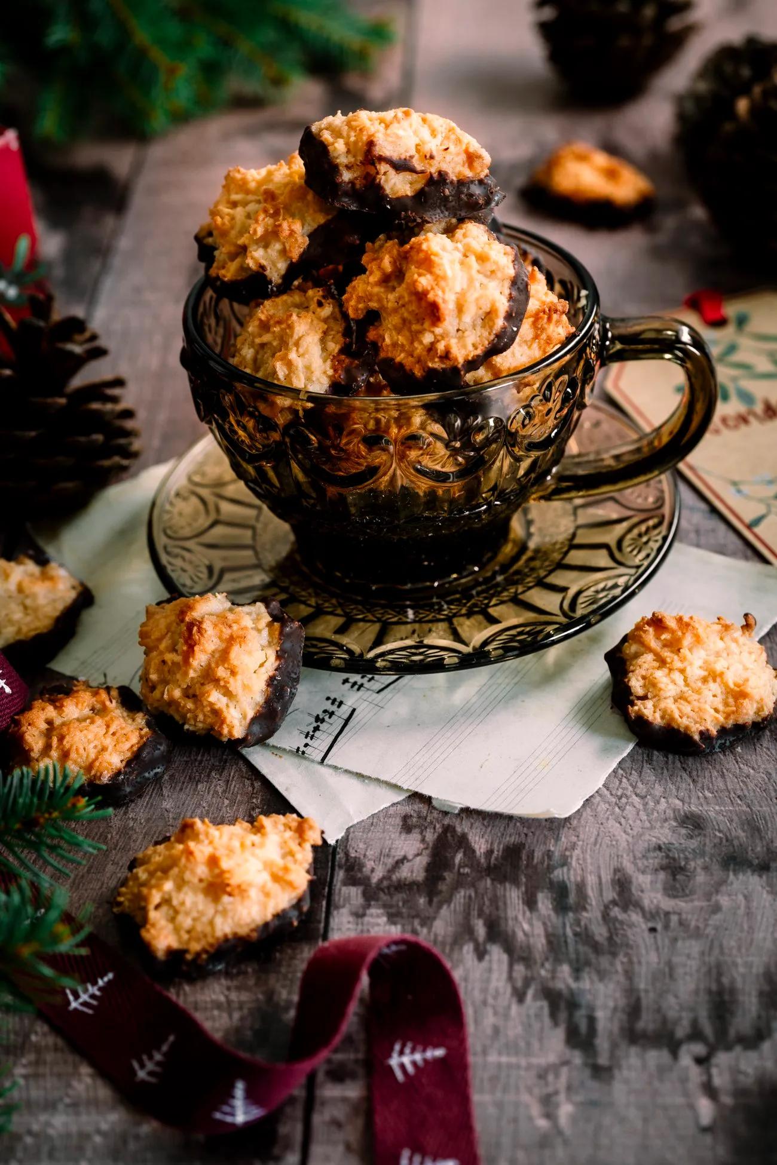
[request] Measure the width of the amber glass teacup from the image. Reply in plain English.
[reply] 8.0 centimeters or so.
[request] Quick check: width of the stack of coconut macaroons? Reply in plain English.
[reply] Maybe 7.9 centimeters.
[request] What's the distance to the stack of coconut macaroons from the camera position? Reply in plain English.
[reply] 36.8 centimeters from the camera.
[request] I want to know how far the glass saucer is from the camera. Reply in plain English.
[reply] That's 40.5 centimeters.
